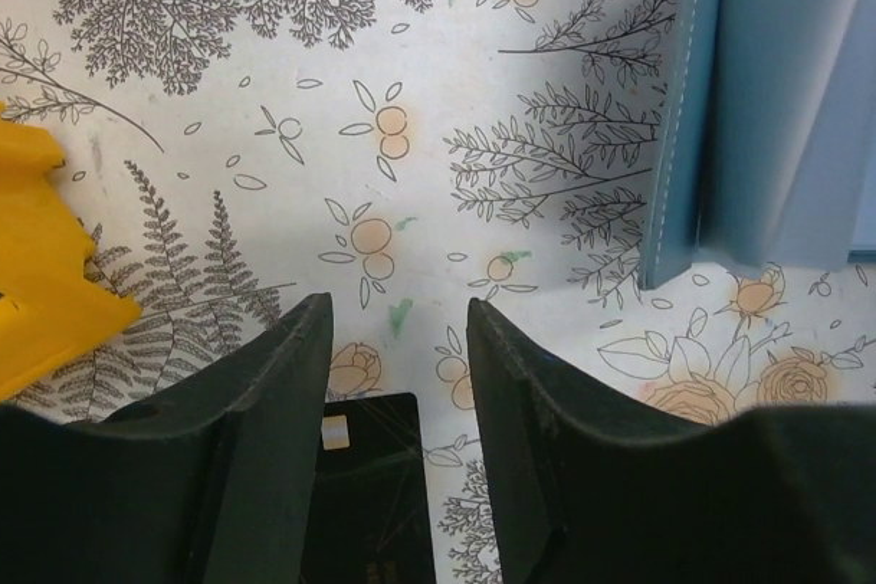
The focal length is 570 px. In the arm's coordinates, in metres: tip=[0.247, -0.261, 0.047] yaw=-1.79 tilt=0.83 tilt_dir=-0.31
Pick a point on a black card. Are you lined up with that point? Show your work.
Black card: at (368, 527)
Spot straight below the gripper: (388, 294)
Error right in the picture ~ -0.006 m
Error up in the picture ~ -0.078 m
Picture right, in the arm's axes = (cos(yaw), sin(yaw)) = (cos(-1.79), sin(-1.79)) = (-0.217, -0.976)
Picture up, in the arm's axes = (-sin(yaw), cos(yaw)) = (0.976, -0.217)
Move = error right * picture right + error up * picture up = -0.006 * (-0.217, -0.976) + (-0.078) * (0.976, -0.217) = (-0.075, 0.023) m
Goal = tip + move = (0.247, -0.261) + (-0.075, 0.023) = (0.172, -0.238) m
Distance to move = sqrt((-0.075)**2 + 0.023**2) = 0.078 m
Lined up (within 0.02 m)? 0.078 >= 0.02, so no
